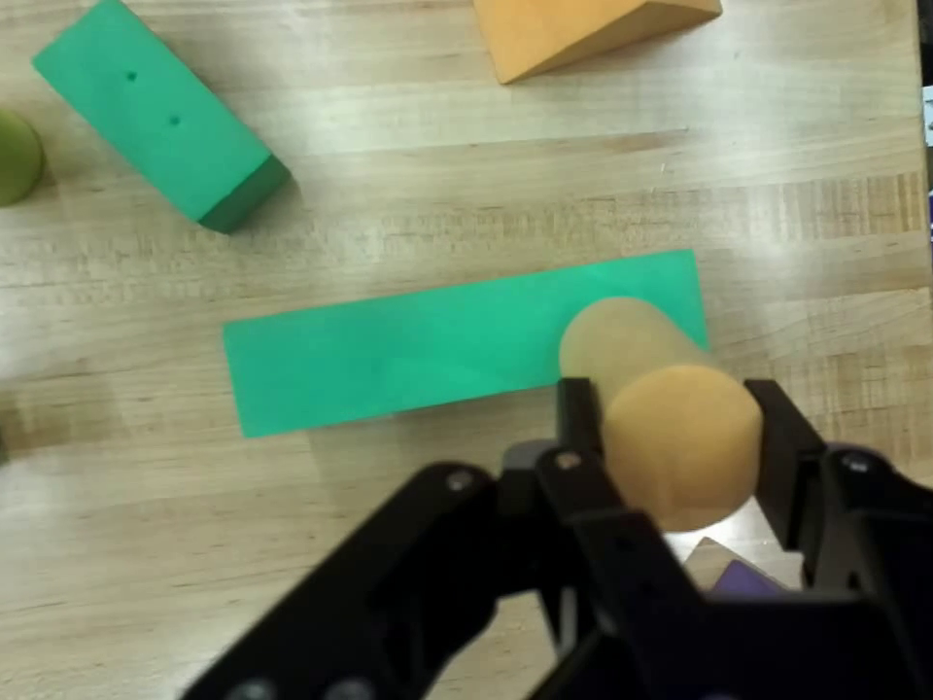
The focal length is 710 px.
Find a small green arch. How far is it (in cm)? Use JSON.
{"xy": [159, 112], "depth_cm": 24.6}
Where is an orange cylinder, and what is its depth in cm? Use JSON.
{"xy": [683, 447], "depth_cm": 14.9}
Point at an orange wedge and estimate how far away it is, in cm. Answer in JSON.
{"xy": [591, 30], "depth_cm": 26.6}
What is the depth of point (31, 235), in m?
0.277
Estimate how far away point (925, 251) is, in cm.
32.9
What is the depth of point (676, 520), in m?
0.150
